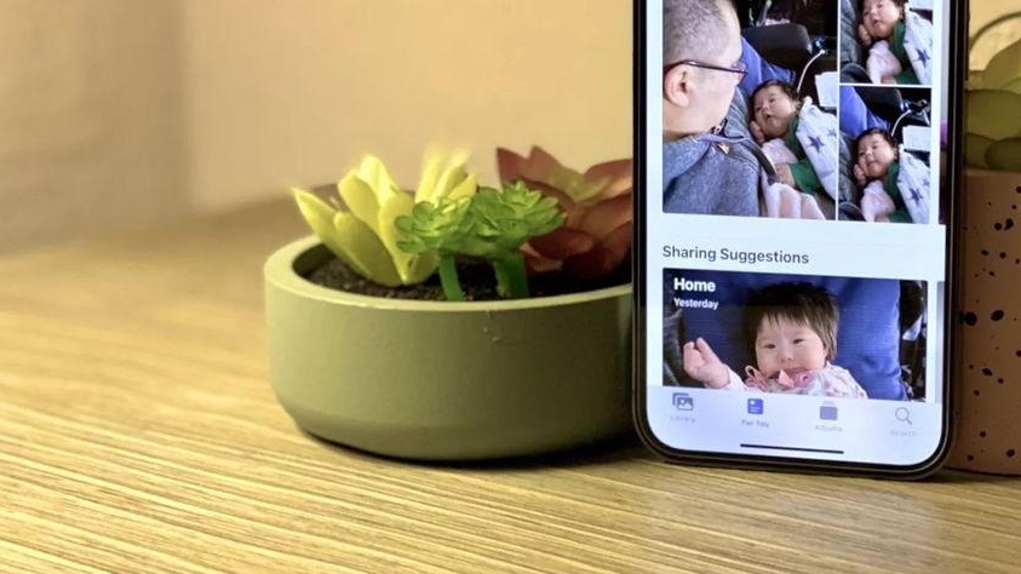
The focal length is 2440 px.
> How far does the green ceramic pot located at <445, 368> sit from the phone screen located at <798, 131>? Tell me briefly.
Around 0.094 m, point to point.
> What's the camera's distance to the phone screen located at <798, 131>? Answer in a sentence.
The depth is 0.539 m.
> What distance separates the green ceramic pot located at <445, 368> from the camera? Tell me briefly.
Maybe 0.538 m.
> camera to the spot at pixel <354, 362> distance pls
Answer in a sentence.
I'd say 0.545 m.
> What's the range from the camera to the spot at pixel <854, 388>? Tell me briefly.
Approximately 0.540 m.
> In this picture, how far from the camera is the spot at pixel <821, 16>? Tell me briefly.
Roughly 0.536 m.
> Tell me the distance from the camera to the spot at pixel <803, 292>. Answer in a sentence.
The camera is 0.542 m from the spot at pixel <803, 292>.
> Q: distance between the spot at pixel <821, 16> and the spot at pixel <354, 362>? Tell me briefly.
Best guess: 0.129 m.
